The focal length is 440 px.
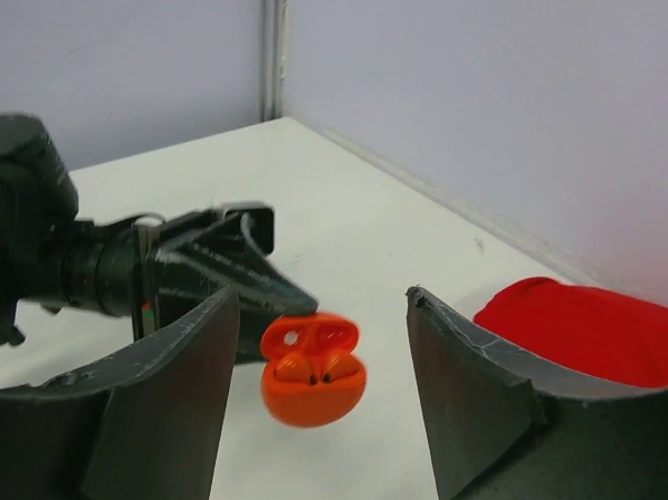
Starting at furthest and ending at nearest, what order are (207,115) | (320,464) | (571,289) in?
1. (207,115)
2. (571,289)
3. (320,464)

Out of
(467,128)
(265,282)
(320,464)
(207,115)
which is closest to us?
(265,282)

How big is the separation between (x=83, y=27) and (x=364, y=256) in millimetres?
483

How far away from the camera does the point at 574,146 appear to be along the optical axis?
0.48 metres

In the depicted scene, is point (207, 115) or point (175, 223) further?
point (207, 115)

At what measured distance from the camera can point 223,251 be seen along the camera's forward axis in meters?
0.26

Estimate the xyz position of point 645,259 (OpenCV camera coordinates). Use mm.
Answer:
(334, 10, 468)

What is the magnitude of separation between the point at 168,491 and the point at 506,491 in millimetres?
63

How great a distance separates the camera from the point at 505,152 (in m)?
0.54

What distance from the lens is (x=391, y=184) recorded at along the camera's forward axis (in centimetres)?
66.7

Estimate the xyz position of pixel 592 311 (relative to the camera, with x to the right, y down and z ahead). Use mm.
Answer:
(232, 56, 392)

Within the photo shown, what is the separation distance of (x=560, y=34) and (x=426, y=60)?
169mm

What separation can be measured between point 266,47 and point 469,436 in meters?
0.79

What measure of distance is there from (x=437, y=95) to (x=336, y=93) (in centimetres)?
19.7

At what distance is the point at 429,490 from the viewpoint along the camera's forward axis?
1.063 feet

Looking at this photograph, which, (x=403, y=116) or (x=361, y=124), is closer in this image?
(x=403, y=116)

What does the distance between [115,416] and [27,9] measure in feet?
2.16

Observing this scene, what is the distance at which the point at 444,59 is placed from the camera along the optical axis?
54.9cm

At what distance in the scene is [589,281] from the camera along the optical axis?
1.703 ft

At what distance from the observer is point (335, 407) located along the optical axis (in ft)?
0.63

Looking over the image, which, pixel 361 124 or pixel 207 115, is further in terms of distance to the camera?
pixel 207 115

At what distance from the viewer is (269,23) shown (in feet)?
2.40

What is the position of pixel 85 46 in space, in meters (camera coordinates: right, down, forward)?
(-0.340, -0.279, 0.583)
